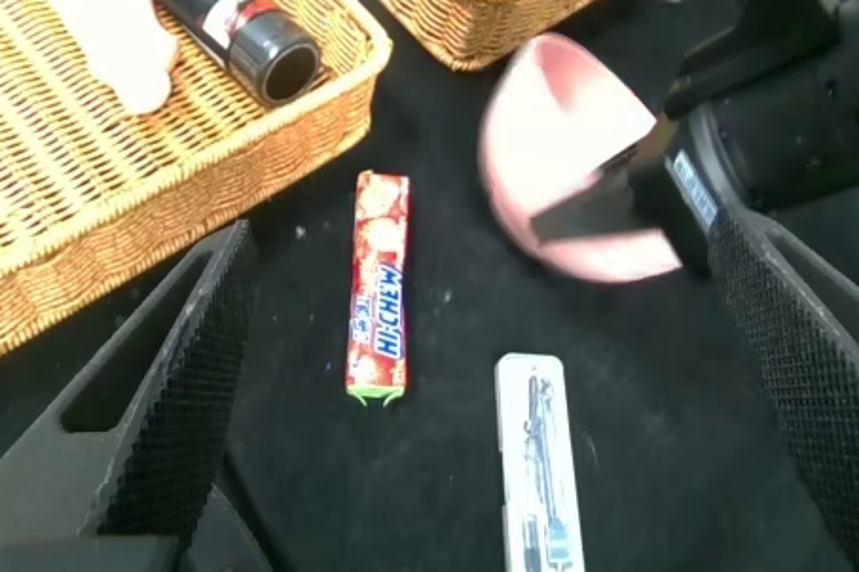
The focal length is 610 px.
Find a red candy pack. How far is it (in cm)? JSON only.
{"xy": [376, 370], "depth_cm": 30.0}
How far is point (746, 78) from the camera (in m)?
0.204
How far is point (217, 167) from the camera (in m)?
0.293
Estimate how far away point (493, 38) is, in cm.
42.2
